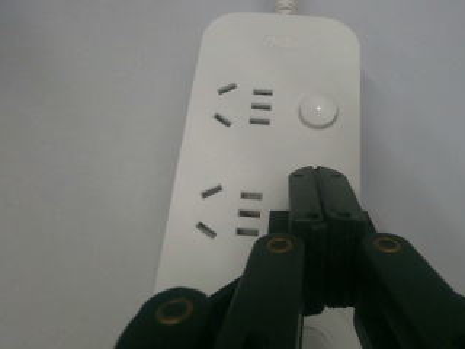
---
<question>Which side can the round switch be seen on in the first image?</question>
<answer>right</answer>
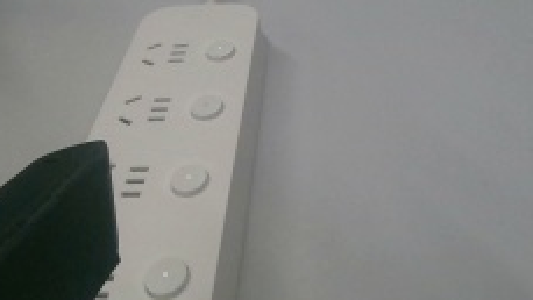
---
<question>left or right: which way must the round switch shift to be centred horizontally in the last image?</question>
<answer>right</answer>
